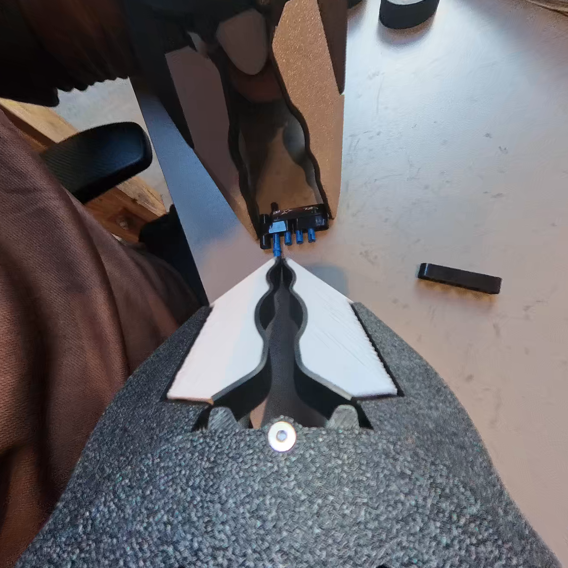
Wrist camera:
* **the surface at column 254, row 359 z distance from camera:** 7.3 cm.
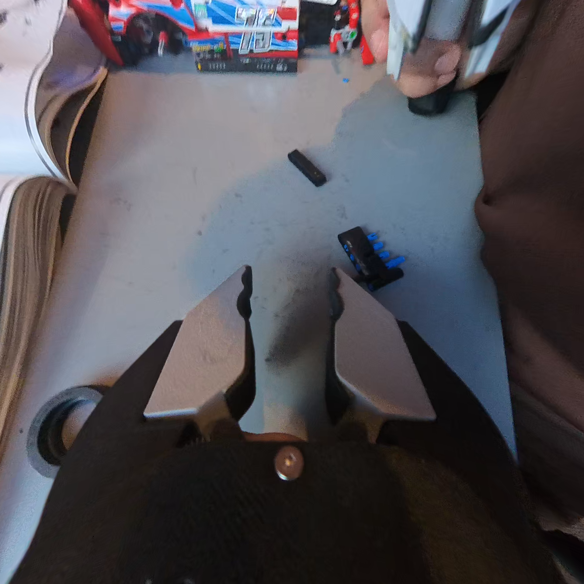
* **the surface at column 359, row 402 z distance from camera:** 6.6 cm.
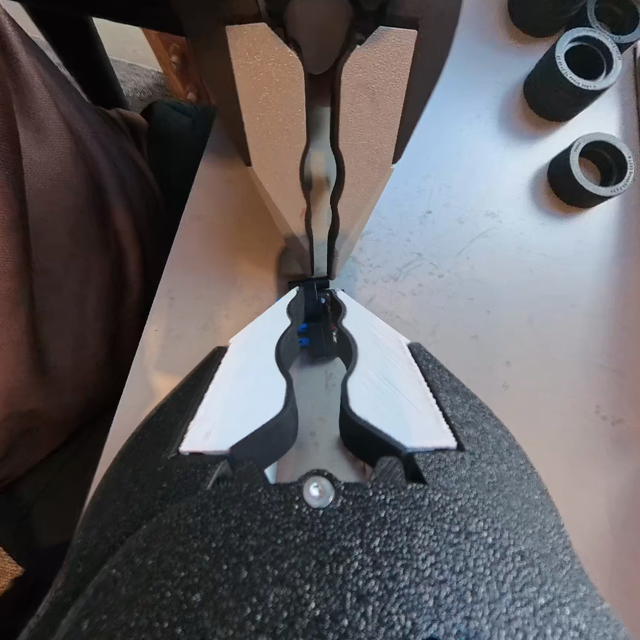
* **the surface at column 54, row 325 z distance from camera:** 15.6 cm.
